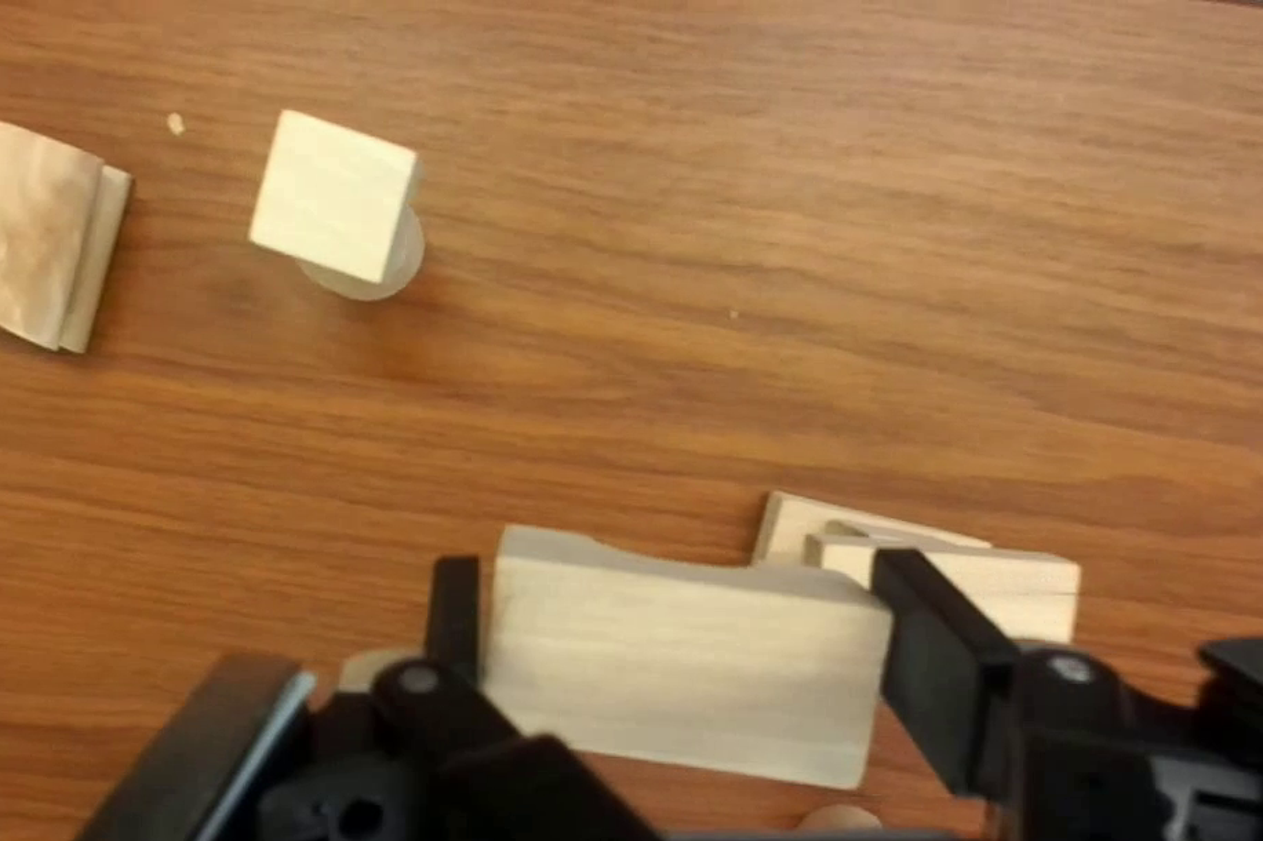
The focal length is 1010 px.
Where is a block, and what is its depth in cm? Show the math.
Location: (681, 655)
Endpoints: (665, 763), (695, 564)
Apparent size = sqrt((695 - 665)**2 + (763 - 564)**2) = 201 px
True size ~ 3.1 cm
Distance = focal length * true size / apparent size = 1010 * 3.1 / 201 = 15.6 cm
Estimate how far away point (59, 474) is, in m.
0.305
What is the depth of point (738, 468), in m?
0.303
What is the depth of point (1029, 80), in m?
0.289
